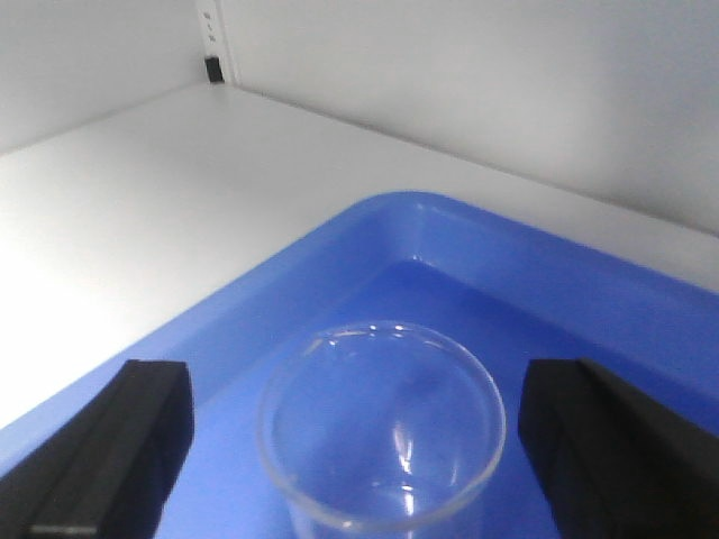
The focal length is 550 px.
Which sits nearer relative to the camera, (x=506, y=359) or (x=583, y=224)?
(x=506, y=359)

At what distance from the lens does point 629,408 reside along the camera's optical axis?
0.086m

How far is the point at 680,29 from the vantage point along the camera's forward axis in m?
0.269

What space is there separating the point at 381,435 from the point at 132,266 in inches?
7.03

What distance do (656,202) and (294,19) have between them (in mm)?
293

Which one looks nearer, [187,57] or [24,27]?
[24,27]

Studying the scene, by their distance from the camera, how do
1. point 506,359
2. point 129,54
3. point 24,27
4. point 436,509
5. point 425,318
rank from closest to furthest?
point 436,509 → point 506,359 → point 425,318 → point 24,27 → point 129,54

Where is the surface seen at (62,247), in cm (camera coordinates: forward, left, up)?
(33.9, 17.8, 0.2)

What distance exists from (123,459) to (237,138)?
1.267ft

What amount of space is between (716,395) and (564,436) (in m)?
0.174

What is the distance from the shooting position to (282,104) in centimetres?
48.8

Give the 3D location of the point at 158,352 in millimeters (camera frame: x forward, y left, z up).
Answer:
(219, 78, -40)

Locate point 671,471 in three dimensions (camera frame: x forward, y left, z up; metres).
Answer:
(0.072, -0.040, -0.029)

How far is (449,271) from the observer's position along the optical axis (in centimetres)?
28.9

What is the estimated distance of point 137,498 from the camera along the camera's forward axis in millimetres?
82

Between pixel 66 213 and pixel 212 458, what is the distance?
0.226 metres

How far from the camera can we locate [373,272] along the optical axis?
0.972 ft

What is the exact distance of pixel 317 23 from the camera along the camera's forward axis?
0.424 m

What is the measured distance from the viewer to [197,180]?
39.3 centimetres

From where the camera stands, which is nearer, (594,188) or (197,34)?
(594,188)

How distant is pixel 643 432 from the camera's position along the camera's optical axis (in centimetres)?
8.0

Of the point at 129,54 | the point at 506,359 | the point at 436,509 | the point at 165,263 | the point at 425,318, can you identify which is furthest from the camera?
the point at 129,54

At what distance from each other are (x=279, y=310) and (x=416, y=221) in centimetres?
8.4
